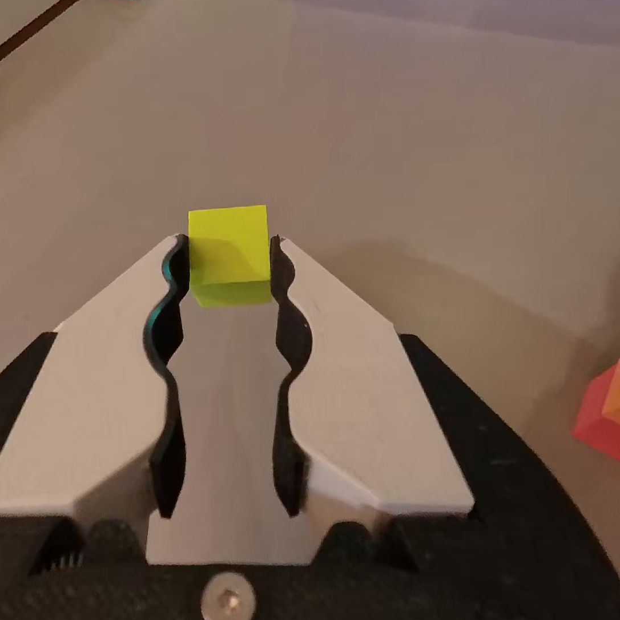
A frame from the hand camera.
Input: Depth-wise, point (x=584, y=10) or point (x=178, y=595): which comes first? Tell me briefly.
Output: Point (x=178, y=595).
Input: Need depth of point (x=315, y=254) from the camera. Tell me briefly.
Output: Approximately 249 mm.
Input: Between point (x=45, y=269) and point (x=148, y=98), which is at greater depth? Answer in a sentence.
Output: It's point (x=148, y=98).
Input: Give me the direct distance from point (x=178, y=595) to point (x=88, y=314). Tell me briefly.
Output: Somewhere around 63 mm.
